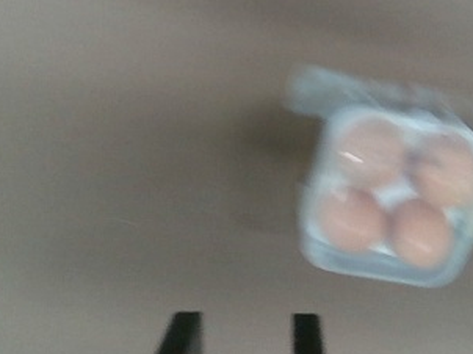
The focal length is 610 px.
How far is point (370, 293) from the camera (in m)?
0.45
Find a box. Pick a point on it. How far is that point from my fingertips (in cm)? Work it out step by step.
Where the fingertips would meet: pixel (245, 349), depth ~ 16.4 cm
Box: pixel (389, 274), depth ~ 39.4 cm
Forward = object depth - fingertip depth = 39.4 - 16.4 = 23.0 cm
Right of the fingertips ~ 7.9 cm
Down from the fingertips ~ 3.9 cm
Distance = sqrt(forward**2 + right**2 + down**2) = sqrt(23.0**2 + 7.9**2 + 3.9**2) = 24.6 cm
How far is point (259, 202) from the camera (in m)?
0.41
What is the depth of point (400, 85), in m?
0.39
